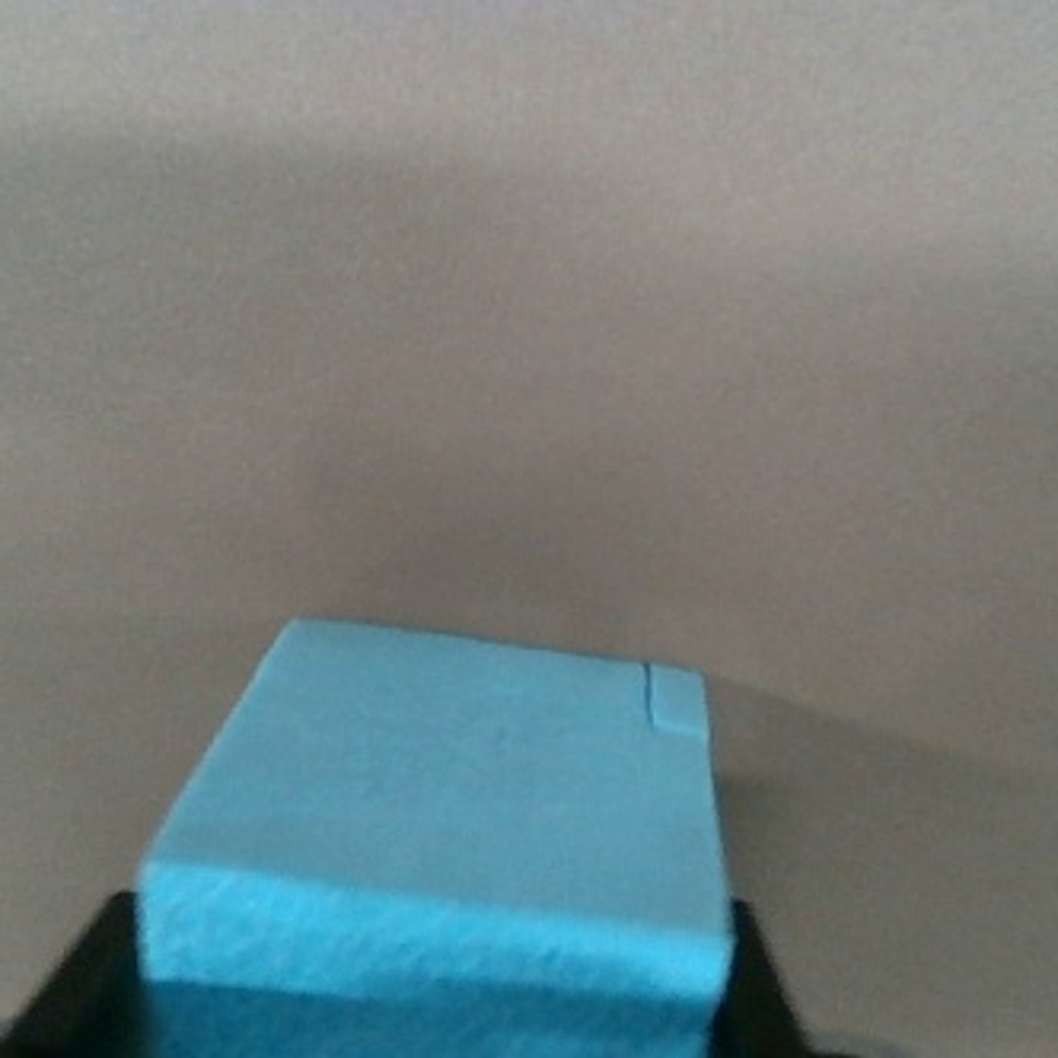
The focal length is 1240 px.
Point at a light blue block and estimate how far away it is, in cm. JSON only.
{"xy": [438, 900], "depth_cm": 11.7}
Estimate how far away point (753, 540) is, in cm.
16.2
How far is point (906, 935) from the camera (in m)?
0.18
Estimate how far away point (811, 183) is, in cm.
14.4
